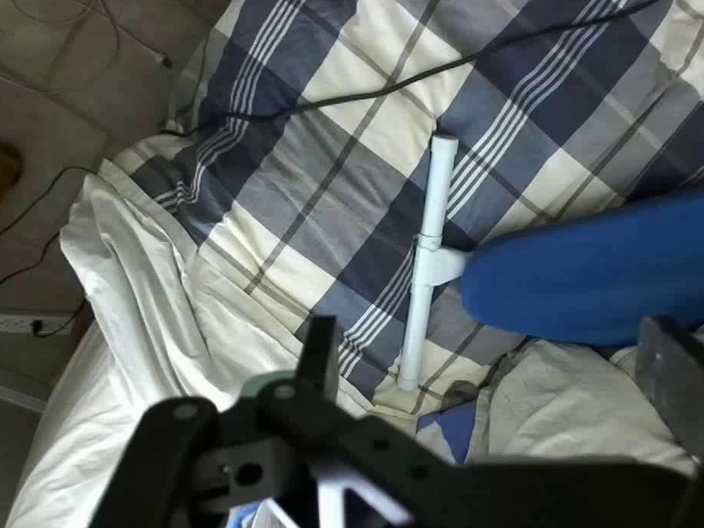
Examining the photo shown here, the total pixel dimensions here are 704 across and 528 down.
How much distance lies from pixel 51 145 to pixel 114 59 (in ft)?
0.748

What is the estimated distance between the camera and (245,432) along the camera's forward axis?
0.366ft

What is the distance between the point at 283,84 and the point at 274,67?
2.1 cm

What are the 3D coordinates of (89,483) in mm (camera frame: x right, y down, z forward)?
(-350, 294, 769)

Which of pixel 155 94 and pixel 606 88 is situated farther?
pixel 155 94

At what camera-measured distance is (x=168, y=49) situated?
1152mm

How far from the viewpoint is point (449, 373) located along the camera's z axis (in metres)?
0.827

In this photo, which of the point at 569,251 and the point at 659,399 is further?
the point at 569,251

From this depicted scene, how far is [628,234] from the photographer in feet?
2.289

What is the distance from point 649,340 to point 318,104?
56.4 cm

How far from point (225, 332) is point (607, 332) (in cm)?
53.5

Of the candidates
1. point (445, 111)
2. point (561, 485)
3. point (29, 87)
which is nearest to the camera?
point (561, 485)

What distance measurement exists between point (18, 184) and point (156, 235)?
0.711 m

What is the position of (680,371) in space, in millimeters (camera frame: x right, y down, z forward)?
(80, 26, 131)

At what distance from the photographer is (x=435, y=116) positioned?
66.3 centimetres

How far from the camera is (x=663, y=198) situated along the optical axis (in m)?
0.699

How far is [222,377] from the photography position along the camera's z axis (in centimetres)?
71.5

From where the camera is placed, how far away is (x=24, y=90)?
3.759 feet

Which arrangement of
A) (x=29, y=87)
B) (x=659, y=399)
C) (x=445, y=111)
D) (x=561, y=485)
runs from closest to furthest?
(x=561, y=485) → (x=659, y=399) → (x=445, y=111) → (x=29, y=87)

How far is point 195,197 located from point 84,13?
2.148 ft

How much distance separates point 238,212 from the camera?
68.4cm

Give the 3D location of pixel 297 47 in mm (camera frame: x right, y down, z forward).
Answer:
(-61, -247, 644)

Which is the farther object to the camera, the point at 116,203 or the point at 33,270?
the point at 33,270
